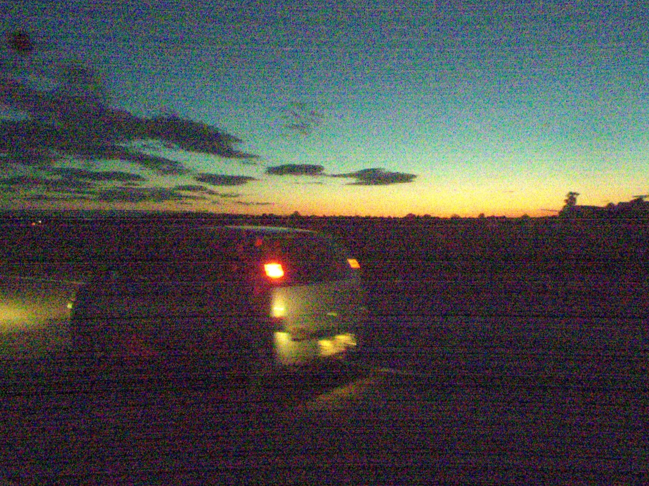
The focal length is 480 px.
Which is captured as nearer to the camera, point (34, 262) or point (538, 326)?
point (538, 326)

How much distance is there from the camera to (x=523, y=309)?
31.8ft

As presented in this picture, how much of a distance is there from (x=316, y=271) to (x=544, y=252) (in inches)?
528

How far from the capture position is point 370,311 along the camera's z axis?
3.95 meters

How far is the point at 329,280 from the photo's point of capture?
403 centimetres

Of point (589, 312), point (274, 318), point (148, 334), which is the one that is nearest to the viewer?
point (274, 318)

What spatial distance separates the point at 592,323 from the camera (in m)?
8.01

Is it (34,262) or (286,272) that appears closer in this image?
(286,272)

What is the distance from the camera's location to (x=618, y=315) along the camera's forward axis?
28.5 feet

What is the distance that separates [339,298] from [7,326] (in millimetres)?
7553

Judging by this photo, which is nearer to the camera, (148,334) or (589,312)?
(148,334)

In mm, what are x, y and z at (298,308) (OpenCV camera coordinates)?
(-205, 529, 4095)

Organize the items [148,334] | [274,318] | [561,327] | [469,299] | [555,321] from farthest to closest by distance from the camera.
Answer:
1. [469,299]
2. [555,321]
3. [561,327]
4. [148,334]
5. [274,318]

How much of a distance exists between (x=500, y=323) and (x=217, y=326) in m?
5.47

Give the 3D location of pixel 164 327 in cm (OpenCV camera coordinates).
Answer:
(-164, 84, 522)

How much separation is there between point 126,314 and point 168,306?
799 mm

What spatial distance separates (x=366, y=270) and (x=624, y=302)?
9219mm

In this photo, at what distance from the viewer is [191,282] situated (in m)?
5.25

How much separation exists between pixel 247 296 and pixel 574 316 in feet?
23.2

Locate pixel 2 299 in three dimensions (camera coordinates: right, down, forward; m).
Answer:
(-7.99, 1.34, 13.04)

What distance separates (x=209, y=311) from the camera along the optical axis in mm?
4757

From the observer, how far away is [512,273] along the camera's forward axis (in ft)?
40.9

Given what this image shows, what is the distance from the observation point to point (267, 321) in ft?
14.1
